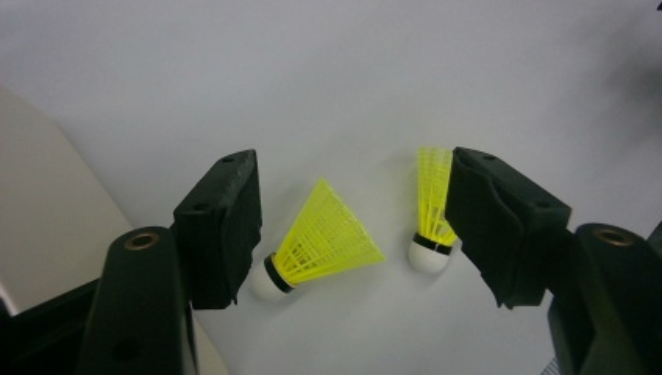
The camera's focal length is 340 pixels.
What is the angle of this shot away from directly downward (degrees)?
15
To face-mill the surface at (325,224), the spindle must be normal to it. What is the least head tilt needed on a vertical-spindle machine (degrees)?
26
